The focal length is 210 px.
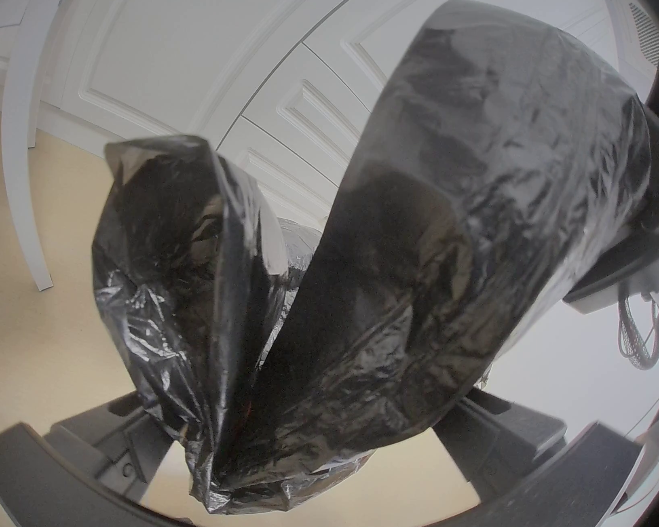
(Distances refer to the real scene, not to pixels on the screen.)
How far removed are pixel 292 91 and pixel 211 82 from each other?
0.514 feet

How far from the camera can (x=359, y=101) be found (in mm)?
373

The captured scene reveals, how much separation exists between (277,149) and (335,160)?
142mm

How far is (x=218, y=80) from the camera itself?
10.84 inches

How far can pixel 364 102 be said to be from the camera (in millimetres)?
378

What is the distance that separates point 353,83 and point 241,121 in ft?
0.791

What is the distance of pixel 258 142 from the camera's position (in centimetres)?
39.9

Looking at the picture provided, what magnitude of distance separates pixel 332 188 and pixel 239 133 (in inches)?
10.66

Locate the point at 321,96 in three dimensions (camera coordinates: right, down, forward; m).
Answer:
(-0.010, -0.334, 0.352)

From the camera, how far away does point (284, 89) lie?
1.065 ft

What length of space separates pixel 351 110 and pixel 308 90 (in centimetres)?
10.0

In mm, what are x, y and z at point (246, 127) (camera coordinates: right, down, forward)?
(-167, -284, 364)

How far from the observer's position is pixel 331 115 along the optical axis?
389mm

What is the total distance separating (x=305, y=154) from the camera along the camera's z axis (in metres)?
0.450

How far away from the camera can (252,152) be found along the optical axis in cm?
41.3

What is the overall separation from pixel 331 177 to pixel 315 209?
0.110 m

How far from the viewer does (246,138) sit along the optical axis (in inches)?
15.17

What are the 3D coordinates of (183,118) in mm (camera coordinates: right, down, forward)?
(-287, -295, 307)
